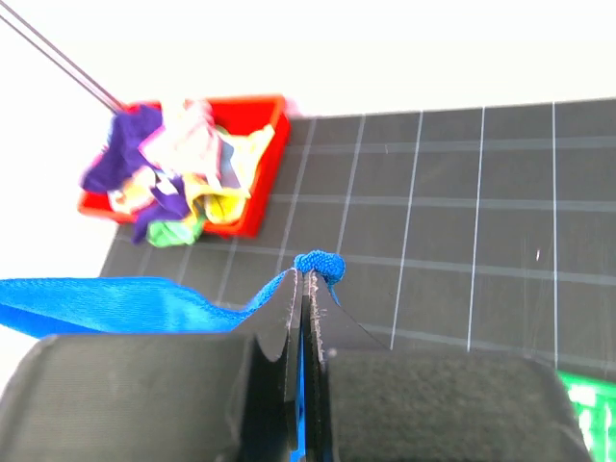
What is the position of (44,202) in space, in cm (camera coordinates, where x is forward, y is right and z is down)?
(75.7, -53.7, -5.7)

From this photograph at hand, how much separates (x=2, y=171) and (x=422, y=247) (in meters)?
0.76

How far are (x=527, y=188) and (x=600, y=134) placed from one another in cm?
13.5

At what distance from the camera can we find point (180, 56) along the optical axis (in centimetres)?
71.4

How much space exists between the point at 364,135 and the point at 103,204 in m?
0.59

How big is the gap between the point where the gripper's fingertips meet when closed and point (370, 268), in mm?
477

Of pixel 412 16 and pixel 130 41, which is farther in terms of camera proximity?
pixel 130 41

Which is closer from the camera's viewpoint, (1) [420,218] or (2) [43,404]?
(2) [43,404]

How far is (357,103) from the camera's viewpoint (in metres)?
0.74

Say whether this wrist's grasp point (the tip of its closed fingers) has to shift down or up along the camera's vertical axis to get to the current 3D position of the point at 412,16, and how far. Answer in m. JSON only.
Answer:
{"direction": "up", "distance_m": 0.331}

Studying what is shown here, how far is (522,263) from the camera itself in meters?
0.54

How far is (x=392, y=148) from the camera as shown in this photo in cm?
68.6

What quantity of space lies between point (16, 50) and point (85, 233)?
373mm

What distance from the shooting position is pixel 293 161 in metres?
0.76

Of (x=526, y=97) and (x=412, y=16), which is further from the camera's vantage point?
(x=526, y=97)

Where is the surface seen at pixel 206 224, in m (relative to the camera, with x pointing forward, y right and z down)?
(0.669, -0.183, -0.010)

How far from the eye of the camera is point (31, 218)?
734 millimetres

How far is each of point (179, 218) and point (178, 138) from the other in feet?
0.48

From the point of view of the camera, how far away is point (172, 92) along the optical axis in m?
0.82

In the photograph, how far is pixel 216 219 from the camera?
66.8 centimetres

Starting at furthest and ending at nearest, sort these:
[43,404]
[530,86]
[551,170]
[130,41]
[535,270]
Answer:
[130,41] > [530,86] > [551,170] > [535,270] > [43,404]

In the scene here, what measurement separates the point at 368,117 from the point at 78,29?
57.0 cm

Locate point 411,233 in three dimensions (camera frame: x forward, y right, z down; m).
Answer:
(0.612, 0.165, 0.005)

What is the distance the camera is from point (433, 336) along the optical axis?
541mm

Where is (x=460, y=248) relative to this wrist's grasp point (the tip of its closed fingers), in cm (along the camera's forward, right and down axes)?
(42.6, 23.4, 1.0)

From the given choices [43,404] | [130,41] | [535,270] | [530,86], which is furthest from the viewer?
[130,41]

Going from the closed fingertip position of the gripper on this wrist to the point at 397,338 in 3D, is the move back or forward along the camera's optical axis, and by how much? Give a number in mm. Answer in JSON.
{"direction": "forward", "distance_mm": 408}
